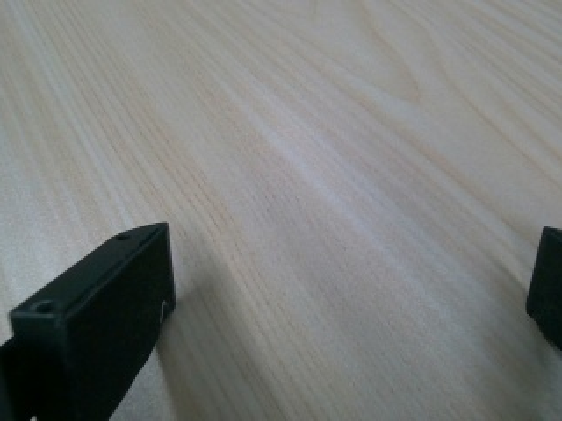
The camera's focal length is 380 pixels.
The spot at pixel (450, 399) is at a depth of 0.085 m.
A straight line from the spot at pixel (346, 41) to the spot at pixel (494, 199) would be 0.079 m long.
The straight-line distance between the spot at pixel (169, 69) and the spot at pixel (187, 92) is 0.014 m.
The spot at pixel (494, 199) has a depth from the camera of 0.108 m.
